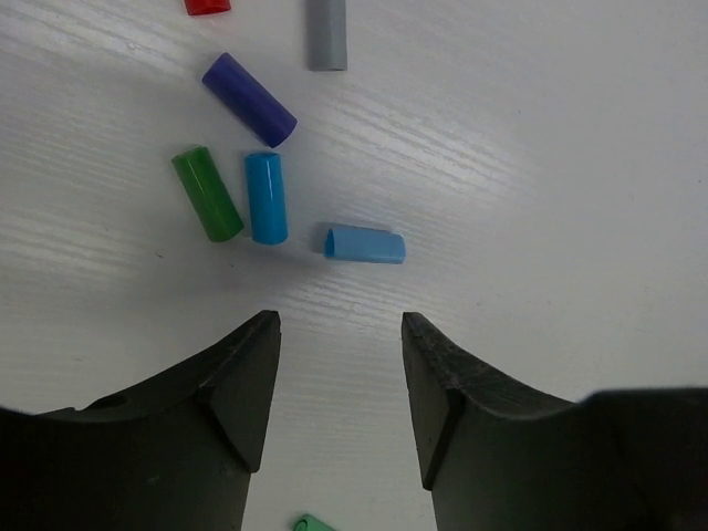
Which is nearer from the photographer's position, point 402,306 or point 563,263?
point 402,306

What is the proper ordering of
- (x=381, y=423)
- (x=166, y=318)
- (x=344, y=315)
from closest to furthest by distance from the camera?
(x=166, y=318), (x=344, y=315), (x=381, y=423)

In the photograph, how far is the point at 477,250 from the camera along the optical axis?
189mm

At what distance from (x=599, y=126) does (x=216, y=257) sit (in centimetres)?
16.9

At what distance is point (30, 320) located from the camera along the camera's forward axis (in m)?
0.143

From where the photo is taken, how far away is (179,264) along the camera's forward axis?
152 millimetres

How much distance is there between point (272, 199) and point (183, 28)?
0.057 metres

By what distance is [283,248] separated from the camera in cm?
16.2

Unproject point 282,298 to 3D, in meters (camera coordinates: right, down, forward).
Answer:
(-0.029, 0.010, 0.169)

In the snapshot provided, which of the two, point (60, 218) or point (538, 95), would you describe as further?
point (538, 95)

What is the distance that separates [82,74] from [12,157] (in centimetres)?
3.2

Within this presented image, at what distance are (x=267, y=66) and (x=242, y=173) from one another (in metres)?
0.035

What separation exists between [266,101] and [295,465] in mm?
156

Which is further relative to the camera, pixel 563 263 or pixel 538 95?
pixel 563 263

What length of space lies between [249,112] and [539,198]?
127mm

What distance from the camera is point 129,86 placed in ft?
0.424

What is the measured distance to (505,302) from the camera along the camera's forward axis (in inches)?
8.04

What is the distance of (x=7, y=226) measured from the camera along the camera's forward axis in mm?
132

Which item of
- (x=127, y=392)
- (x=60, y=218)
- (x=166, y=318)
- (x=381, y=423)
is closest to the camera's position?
(x=127, y=392)

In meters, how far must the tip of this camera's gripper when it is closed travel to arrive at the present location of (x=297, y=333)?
0.033

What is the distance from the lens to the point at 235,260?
15.8cm

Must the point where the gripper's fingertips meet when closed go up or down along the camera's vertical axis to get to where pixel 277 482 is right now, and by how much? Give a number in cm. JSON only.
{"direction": "down", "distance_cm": 8.2}

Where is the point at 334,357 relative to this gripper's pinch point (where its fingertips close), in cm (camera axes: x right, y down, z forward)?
(-0.4, 2.1, 3.6)

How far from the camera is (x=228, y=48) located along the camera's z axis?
0.439 ft

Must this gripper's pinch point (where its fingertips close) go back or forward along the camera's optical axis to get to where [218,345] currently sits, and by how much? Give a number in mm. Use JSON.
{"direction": "back", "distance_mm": 40}

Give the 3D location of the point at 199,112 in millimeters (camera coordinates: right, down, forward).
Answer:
(-50, -51, 137)

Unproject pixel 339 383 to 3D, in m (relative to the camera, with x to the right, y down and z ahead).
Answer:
(-0.008, 0.049, 0.191)
